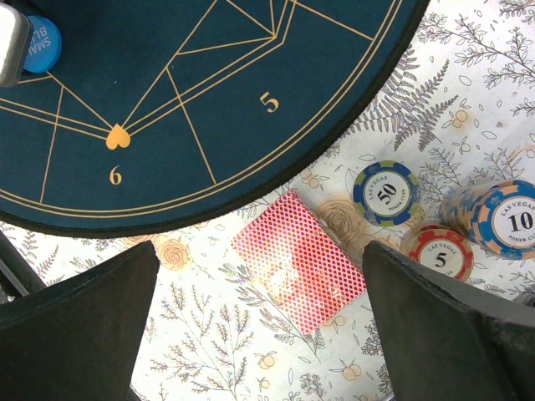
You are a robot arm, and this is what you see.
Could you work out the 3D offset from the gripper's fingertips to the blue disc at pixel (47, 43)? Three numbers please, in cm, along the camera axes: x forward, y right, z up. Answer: [16.7, -18.8, 16.0]
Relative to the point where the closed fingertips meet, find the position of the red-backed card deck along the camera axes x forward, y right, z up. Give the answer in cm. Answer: [12.3, 3.8, -3.7]
